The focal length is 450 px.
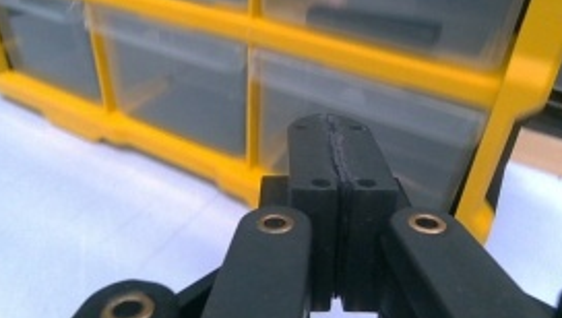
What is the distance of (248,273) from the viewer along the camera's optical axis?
63 millimetres

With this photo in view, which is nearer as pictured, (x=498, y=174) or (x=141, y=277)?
(x=498, y=174)

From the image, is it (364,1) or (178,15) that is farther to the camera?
(178,15)

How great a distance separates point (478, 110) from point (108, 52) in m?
0.231

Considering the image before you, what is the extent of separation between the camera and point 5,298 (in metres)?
0.227

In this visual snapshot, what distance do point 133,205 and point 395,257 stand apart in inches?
9.42

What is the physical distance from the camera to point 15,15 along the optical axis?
0.329m

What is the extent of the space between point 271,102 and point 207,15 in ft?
0.187

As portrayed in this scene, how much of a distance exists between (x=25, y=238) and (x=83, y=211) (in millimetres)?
34

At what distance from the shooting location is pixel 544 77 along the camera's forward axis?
0.538ft

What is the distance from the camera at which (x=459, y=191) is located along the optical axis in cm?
21.0

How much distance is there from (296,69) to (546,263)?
0.187 m

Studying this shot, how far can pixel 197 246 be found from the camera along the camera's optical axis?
26.0cm

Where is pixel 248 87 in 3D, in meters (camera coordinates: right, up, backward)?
(-0.017, 0.039, -0.244)

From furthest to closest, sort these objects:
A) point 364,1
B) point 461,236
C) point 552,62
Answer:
1. point 364,1
2. point 552,62
3. point 461,236

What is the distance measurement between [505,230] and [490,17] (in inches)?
6.35

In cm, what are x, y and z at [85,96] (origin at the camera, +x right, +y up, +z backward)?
(-14.5, 4.7, -33.4)

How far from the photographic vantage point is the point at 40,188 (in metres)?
0.292

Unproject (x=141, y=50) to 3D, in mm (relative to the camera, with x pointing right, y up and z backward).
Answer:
(-87, 68, -280)

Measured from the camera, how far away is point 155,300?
0.200 feet

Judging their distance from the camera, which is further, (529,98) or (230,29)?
(230,29)

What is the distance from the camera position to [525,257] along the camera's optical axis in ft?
0.870

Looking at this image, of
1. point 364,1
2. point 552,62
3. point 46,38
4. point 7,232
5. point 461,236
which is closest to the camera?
point 461,236
